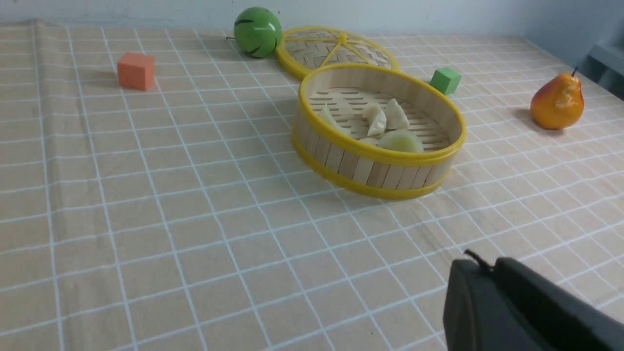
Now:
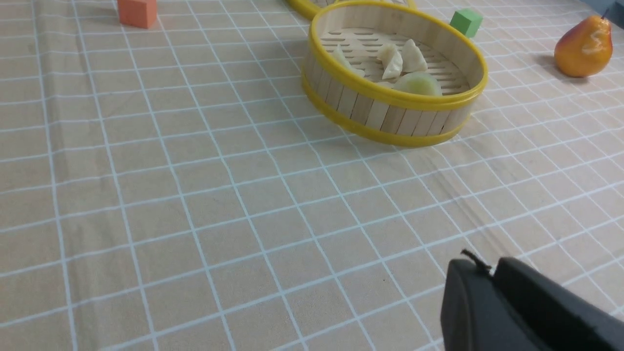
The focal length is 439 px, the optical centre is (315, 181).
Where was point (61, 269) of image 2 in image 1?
[56, 327]
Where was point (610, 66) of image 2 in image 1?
[583, 118]
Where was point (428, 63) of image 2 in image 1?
[410, 120]
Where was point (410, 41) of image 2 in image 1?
[393, 100]
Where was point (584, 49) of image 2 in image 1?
[557, 104]
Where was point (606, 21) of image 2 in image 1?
[576, 78]
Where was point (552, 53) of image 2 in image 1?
[528, 107]
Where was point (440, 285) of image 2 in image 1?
[426, 337]
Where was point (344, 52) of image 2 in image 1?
[331, 111]
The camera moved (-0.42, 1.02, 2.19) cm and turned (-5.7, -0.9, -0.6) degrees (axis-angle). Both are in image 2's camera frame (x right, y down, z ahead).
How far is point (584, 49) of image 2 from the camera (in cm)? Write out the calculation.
Match in image 1: (557, 104)
Lens distortion: small
Corrected for the turn = (557, 104) rotated by (5.7, 0.9, 0.6) degrees = (573, 60)
Parallax in x = 573 - 584 = -11 px
Pixels from centre = 573 - 315 = 258 px
Depth = (focal length * move right - pixels from centre * move ahead) / parallax = (439 * (-0.42) - 258 * 2.19) / (-11) = (-184.38 - 565.02) / (-11) = -749.4 / (-11) = 68.1 cm
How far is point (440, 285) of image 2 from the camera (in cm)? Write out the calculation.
Match in image 1: (426, 337)
Lens distortion: small
Corrected for the turn = (426, 337) rotated by (5.7, 0.9, 0.6) degrees = (429, 291)
Parallax in x = 429 - 440 = -11 px
Pixels from centre = 429 - 315 = 114 px
Depth = (focal length * move right - pixels from centre * move ahead) / parallax = (439 * (-0.42) - 114 * 2.19) / (-11) = (-184.38 - 249.66) / (-11) = -434.04 / (-11) = 39.5 cm
